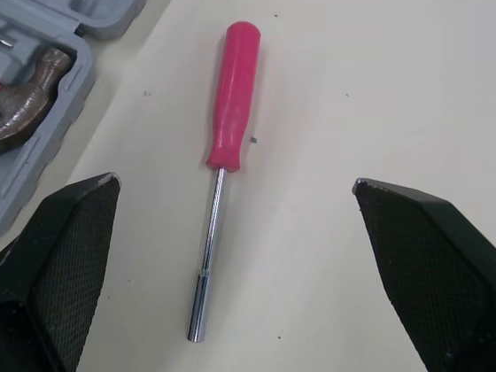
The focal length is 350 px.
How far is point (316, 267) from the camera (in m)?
0.188
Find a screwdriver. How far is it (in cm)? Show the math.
Position in the image: (233, 104)
Edge pixels: (201, 341), (244, 22)
Size in pixels = √((244 - 201)² + (341 - 22)²) = 322 px
Actual size ≈ 17.3 cm
Depth = focal length × actual size / size in pixels = 350 × 17.3 / 322 = 18.8 cm
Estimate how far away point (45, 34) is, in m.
0.184
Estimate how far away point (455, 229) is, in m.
0.067
